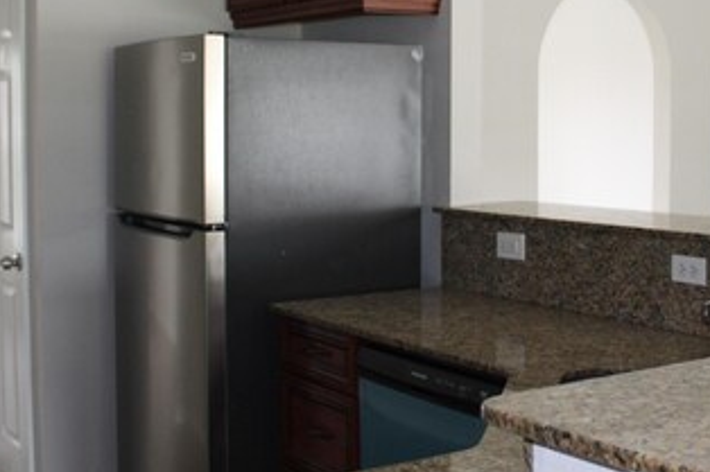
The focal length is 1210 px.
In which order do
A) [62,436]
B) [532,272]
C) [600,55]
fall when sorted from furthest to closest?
[600,55]
[62,436]
[532,272]

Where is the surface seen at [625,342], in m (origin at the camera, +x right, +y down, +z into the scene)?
(0.65, 0.26, 2.90)

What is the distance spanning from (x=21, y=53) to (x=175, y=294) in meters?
1.11

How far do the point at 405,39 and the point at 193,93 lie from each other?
2.66 feet

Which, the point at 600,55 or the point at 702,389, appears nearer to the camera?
the point at 702,389

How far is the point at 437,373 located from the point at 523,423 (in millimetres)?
1822

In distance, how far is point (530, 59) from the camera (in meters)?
5.84

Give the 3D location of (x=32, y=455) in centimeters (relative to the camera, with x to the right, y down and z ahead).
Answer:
(-109, 74, 423)

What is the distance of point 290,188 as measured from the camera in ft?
11.9

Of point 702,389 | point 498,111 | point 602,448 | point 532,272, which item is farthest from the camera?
point 498,111

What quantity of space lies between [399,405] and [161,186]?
1117 mm

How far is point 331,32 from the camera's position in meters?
4.33

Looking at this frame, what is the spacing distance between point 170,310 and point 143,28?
1073 millimetres

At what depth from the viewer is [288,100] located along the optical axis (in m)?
3.58

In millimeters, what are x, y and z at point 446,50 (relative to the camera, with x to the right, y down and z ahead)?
(288, -582, 3764)

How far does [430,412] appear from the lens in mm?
2966

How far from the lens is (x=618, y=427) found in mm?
1063

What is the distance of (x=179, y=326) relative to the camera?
3685 millimetres

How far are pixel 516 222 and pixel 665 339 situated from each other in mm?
721

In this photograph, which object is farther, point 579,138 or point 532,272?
point 579,138

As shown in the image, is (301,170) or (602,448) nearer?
(602,448)

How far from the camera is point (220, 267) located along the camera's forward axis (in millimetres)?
3517

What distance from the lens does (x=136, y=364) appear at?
13.2 ft
